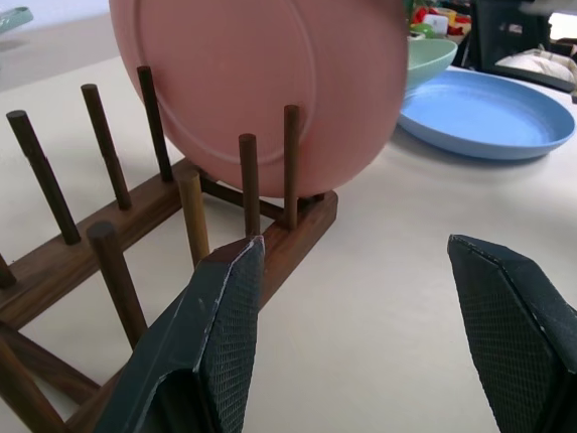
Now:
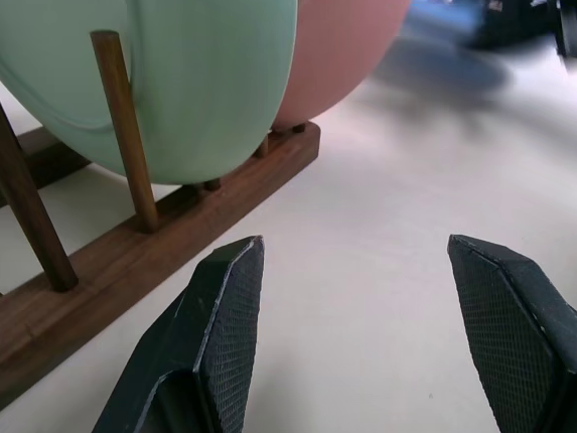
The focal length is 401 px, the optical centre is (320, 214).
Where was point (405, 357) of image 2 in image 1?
[415, 421]
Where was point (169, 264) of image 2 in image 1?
hidden
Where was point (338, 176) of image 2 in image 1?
[358, 241]
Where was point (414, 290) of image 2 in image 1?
[425, 356]
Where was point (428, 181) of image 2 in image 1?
[440, 245]
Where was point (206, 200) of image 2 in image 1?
hidden
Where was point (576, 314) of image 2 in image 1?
on the gripper
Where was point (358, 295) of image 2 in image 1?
[375, 361]
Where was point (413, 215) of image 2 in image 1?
[425, 281]
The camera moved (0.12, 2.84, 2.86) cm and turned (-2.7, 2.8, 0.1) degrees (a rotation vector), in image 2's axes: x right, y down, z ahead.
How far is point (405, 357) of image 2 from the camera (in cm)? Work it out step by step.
Same point in image 1: (415, 421)
Lens distortion: small
With the camera's turn undone = (415, 421) rotated by (2.7, -2.8, -0.1) degrees = (393, 396)
Disparity in y = 396 - 357 = 39 px
Pixels from centre = 396 - 214 = 182 px
Depth = (focal length * move down - pixels from centre * move ahead) / disparity = (401 * 2.84 - 182 * 2.86) / 39 = (1138.84 - 520.52) / 39 = 618.32 / 39 = 15.9 cm
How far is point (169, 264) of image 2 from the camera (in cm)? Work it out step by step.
Same point in image 1: hidden, so can't triangulate
Estimated depth: about 16.9 cm
